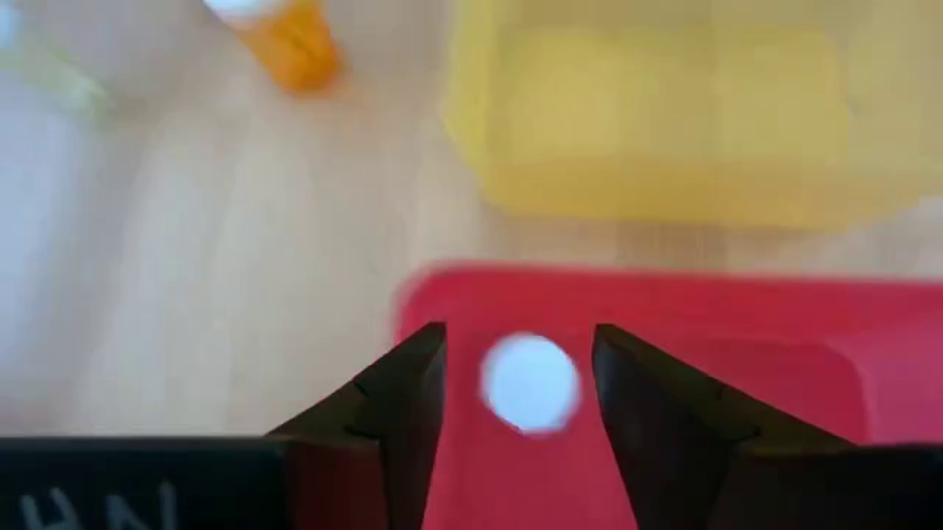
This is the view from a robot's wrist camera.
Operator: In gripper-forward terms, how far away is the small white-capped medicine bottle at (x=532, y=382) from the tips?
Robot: 1 in
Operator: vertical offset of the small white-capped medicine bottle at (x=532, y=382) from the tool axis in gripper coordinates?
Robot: down 1 in
